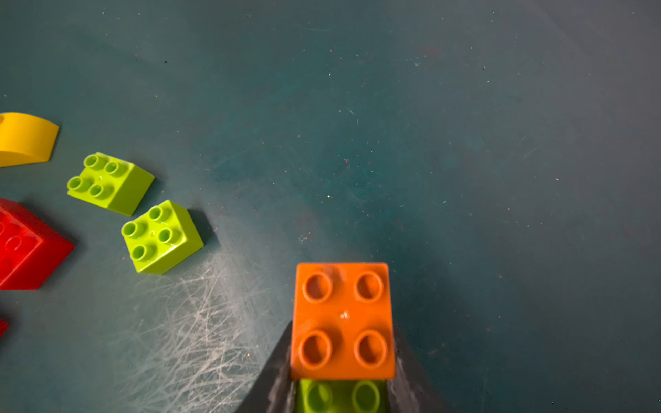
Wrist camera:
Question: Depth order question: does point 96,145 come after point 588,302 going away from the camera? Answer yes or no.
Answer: Yes.

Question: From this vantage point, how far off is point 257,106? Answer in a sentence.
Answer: Point 257,106 has a depth from the camera of 21.0 cm.

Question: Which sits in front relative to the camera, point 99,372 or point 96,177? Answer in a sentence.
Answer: Between point 99,372 and point 96,177, the one that comes first in depth is point 99,372.

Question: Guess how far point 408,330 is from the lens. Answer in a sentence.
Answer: Point 408,330 is at a depth of 14.7 cm.

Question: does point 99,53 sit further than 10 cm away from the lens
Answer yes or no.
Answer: Yes.

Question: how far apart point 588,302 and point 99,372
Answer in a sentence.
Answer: The distance of point 588,302 from point 99,372 is about 31.1 cm.

